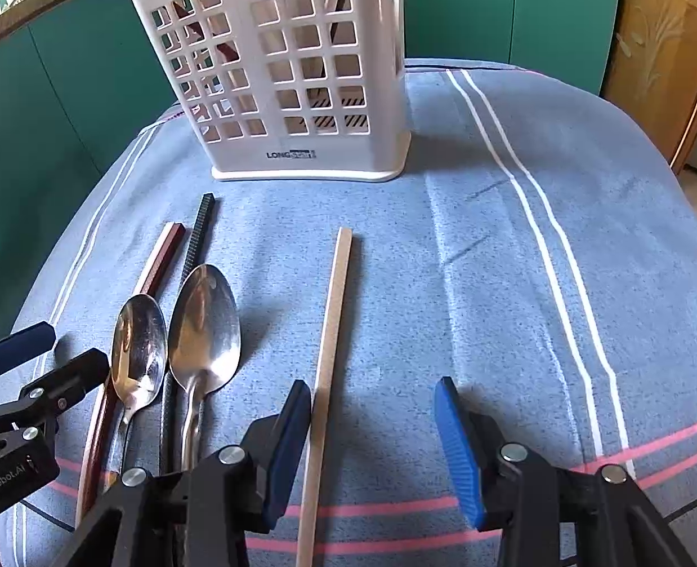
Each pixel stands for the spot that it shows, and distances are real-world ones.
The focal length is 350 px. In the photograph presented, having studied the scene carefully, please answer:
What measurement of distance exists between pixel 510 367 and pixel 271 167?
182 millimetres

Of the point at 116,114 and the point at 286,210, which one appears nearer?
the point at 286,210

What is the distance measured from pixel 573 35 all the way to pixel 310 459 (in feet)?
5.118

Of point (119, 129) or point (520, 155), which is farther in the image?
point (119, 129)

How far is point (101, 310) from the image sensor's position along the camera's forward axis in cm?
17.6

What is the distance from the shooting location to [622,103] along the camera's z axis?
869 mm

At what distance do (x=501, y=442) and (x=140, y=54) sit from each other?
86.1cm

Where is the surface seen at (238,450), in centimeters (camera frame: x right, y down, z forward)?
(-2.8, 4.1, 7.6)

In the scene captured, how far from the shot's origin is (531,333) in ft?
0.437

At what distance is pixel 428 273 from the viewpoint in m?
0.159

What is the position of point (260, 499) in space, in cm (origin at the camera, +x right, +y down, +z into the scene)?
(-2.1, 4.8, 6.5)

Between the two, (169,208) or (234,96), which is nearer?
(234,96)

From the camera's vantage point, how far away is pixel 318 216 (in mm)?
192

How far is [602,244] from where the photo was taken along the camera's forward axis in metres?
0.151

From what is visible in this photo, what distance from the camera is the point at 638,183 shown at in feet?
0.567

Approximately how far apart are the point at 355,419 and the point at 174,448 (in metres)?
0.081

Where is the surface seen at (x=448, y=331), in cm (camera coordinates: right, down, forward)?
(4.2, 2.0, 14.1)

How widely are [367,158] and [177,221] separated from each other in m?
0.131

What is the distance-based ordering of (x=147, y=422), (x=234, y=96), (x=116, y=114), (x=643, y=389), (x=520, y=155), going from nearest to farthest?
(x=643, y=389)
(x=147, y=422)
(x=234, y=96)
(x=520, y=155)
(x=116, y=114)

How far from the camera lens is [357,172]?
0.202 m

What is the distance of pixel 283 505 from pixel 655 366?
6.45 inches

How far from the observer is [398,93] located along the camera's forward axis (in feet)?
0.570

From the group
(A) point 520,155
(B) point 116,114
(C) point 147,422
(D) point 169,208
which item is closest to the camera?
(C) point 147,422
